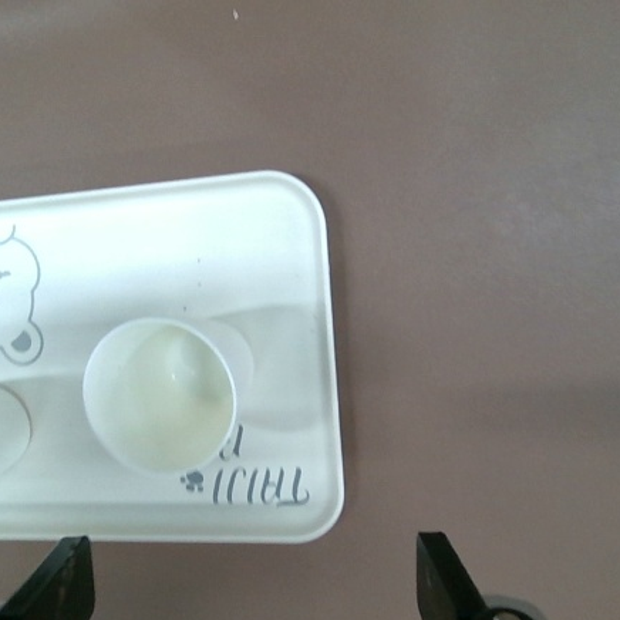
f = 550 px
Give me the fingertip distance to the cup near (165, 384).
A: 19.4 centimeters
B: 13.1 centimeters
A
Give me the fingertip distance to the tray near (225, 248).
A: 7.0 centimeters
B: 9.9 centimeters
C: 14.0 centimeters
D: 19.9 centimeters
D
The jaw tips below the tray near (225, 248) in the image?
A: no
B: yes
B
